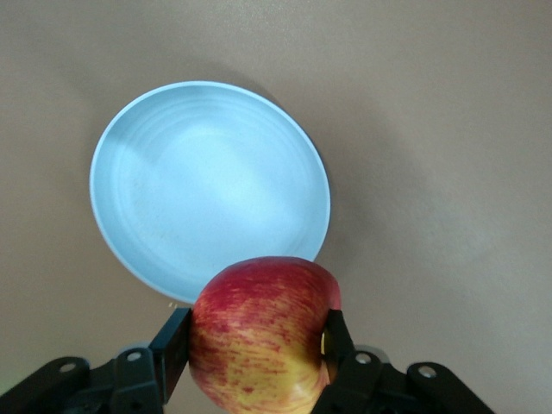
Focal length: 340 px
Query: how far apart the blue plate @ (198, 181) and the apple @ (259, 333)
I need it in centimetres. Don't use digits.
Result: twenty centimetres
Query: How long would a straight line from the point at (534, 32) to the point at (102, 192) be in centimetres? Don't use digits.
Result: thirty-six centimetres
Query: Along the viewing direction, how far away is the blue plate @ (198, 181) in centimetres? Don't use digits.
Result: twenty-nine centimetres
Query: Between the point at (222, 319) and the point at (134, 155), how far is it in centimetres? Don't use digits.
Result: twenty-one centimetres
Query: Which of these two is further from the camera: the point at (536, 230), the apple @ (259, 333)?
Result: the point at (536, 230)
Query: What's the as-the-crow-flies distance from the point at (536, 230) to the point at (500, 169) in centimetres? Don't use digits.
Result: seven centimetres
